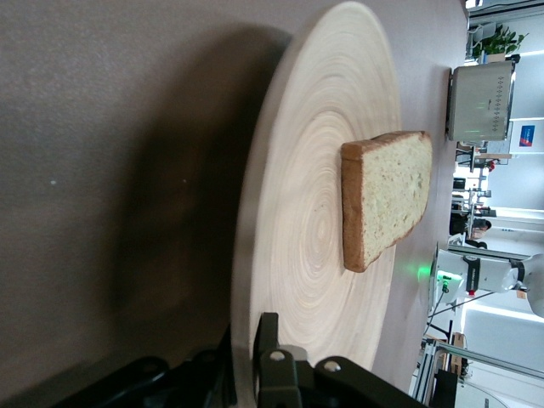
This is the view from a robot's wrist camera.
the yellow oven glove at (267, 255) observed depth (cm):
Not in this picture
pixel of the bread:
(391, 195)
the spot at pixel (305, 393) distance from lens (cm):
10.7
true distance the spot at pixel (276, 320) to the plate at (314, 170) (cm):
11.3
